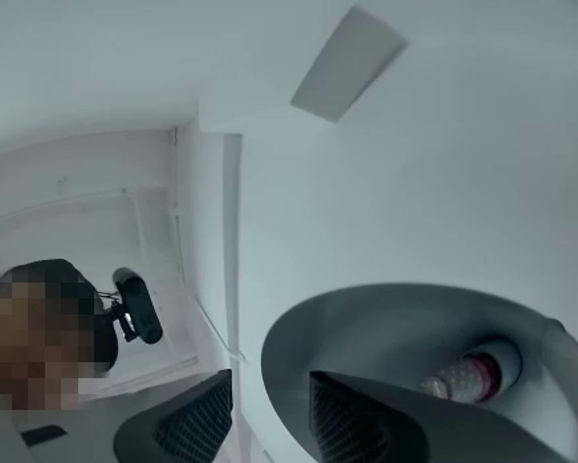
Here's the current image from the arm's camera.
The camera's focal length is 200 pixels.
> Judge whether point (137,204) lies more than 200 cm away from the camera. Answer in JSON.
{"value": false}
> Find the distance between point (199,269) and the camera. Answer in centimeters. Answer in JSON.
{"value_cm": 124.2}
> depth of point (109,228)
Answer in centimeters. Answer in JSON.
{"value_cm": 127.7}
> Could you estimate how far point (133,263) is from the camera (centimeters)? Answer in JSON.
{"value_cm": 144.3}
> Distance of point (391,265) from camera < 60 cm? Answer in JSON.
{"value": true}
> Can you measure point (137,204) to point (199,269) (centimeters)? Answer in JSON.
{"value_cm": 74.3}
